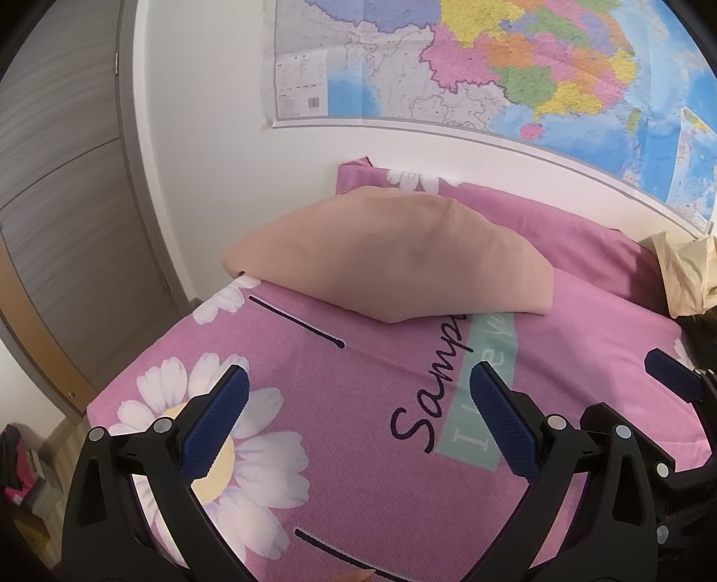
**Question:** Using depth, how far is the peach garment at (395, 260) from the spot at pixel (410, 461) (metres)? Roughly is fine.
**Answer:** 0.16 metres

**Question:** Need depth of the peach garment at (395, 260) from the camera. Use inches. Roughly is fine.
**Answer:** 9 inches

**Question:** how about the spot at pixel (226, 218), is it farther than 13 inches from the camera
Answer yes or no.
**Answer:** Yes

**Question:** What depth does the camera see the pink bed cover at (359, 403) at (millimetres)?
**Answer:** 176 millimetres

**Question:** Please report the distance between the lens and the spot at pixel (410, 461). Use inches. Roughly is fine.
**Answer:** 6 inches

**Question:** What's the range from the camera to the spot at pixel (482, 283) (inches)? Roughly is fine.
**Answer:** 9 inches

